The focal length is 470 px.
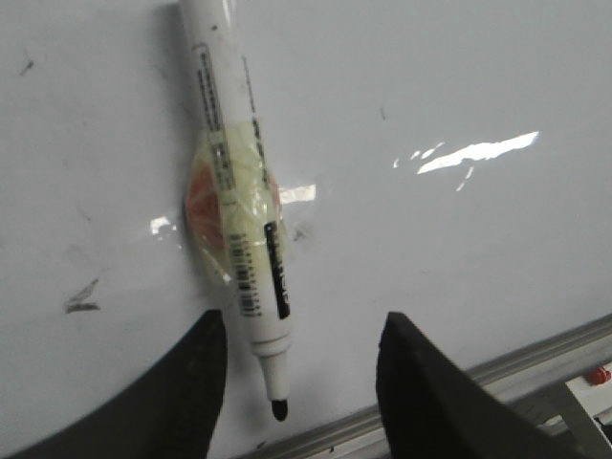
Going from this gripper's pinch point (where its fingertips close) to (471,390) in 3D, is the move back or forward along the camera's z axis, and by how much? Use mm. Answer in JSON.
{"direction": "back", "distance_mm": 35}

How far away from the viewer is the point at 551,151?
202 millimetres

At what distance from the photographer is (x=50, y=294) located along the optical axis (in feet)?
0.45

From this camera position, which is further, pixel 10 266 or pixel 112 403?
pixel 10 266

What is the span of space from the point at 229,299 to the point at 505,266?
115mm

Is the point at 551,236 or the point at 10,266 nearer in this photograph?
the point at 10,266

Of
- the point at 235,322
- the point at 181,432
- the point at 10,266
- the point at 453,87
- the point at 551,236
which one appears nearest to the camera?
the point at 181,432

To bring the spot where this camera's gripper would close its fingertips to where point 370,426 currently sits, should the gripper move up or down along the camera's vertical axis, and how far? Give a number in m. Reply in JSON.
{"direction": "down", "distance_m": 0.047}

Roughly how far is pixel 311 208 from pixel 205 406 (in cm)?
8.6

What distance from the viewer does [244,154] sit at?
133mm

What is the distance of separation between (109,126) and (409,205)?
0.11m

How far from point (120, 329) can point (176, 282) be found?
0.02 metres

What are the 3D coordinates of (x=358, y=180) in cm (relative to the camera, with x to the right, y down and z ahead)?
(1.9, -1.1, 17.0)

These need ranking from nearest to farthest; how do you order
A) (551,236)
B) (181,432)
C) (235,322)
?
(181,432) < (235,322) < (551,236)

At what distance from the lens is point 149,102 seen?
0.475 ft

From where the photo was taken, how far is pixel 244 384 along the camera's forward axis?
0.520 ft

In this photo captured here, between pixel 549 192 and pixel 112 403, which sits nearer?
pixel 112 403

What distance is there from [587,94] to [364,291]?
13.4 cm

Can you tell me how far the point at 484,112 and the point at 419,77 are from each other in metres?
0.03

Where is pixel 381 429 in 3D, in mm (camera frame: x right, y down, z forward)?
(28, 81, 176)

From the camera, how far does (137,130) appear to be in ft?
0.47

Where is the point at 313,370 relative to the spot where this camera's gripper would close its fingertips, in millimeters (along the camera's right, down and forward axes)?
(3, 24, 51)

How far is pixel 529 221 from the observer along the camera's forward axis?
199mm

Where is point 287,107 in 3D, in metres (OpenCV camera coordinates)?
(-0.006, -0.035, 0.160)

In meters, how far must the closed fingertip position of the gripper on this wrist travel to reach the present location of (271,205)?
0.04

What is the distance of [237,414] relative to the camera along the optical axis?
158 millimetres

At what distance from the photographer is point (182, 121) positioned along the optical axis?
0.15 metres
